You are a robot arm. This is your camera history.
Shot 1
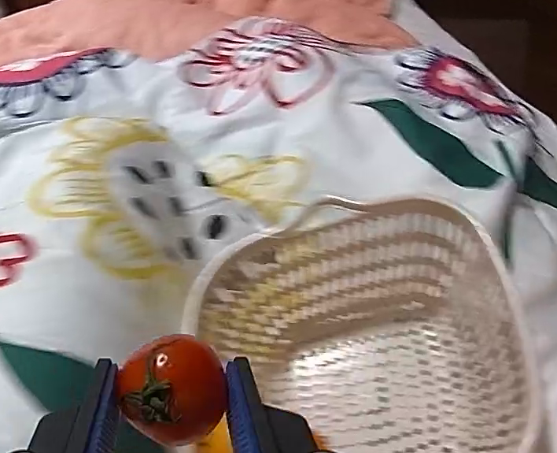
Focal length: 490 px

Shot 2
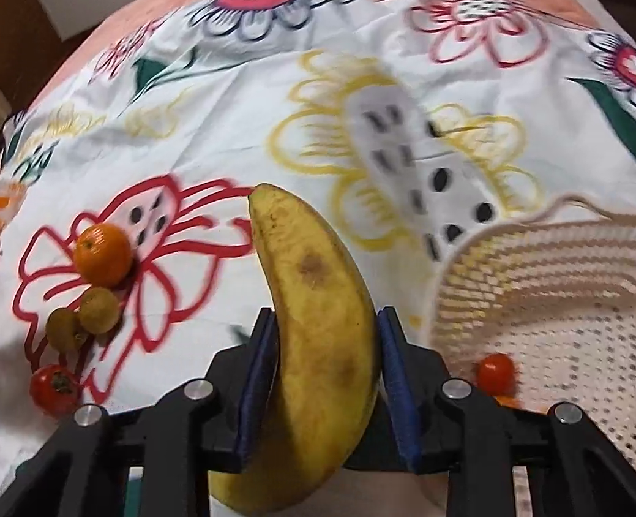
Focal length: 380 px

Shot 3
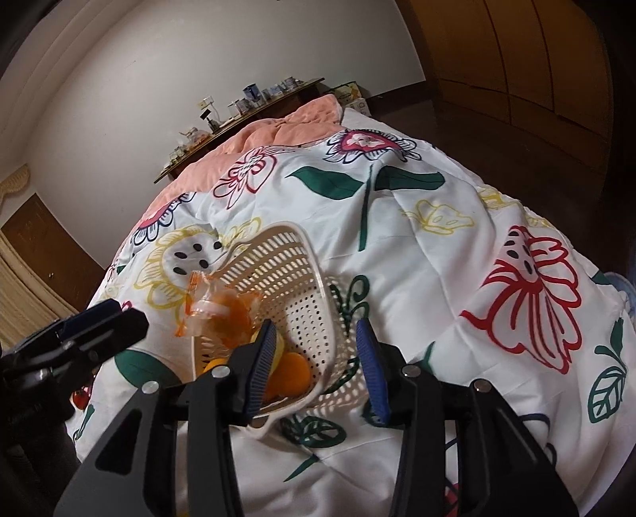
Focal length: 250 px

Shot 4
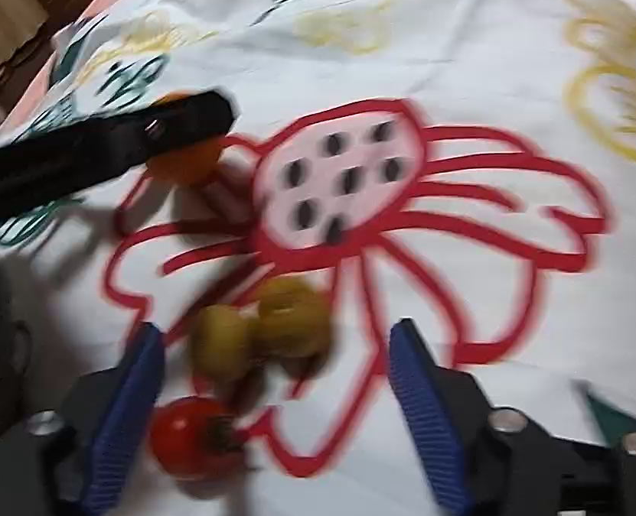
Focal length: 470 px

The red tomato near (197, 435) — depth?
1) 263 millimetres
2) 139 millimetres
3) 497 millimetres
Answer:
2
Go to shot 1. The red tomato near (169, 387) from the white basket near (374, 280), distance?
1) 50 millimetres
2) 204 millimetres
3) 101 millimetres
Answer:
2
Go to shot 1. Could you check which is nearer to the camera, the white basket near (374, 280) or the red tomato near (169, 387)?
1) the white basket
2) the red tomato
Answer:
2
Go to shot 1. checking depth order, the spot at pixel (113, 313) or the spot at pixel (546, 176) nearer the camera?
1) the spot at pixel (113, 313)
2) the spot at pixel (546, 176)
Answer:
1
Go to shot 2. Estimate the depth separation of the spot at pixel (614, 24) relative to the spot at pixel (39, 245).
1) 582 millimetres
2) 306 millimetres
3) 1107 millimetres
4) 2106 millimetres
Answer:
2
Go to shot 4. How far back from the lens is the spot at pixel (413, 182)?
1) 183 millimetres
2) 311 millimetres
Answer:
1
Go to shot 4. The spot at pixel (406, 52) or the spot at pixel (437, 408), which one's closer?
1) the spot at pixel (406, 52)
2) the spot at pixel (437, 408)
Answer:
2
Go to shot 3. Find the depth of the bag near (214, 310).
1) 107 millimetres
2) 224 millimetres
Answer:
2
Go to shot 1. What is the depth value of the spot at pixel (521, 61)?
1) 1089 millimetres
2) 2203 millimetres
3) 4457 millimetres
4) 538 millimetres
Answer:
2
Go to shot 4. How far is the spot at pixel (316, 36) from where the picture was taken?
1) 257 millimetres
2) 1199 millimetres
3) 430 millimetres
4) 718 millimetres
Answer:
1
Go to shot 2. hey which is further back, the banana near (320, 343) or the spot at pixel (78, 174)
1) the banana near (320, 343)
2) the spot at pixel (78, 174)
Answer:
2
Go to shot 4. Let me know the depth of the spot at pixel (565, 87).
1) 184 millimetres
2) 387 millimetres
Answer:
1
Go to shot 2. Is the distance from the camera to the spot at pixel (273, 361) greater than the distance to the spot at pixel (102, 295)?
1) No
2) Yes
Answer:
1
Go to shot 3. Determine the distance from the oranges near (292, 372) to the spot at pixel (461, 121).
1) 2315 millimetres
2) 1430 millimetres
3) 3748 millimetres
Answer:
1
